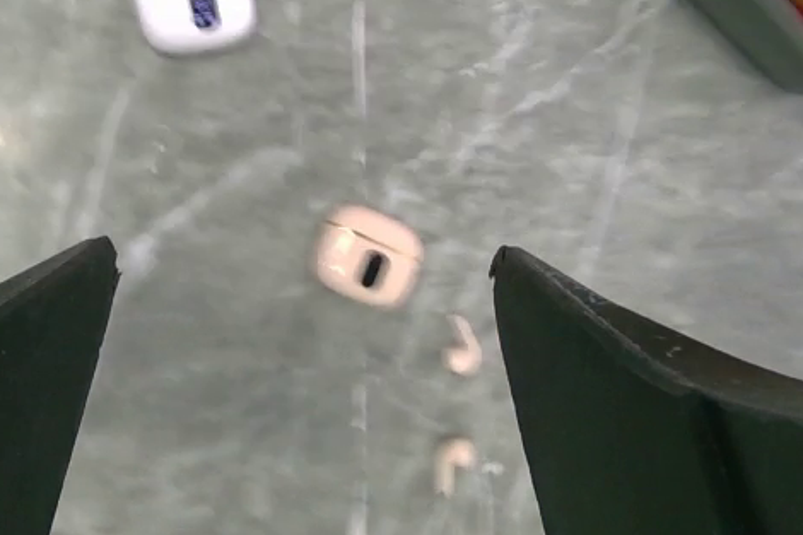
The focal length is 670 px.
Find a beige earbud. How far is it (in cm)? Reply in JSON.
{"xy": [455, 455], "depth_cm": 36.2}
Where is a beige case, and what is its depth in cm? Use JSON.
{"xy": [356, 233], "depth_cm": 32.5}
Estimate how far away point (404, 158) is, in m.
0.364
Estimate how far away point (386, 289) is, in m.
0.331
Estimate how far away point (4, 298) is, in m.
0.105
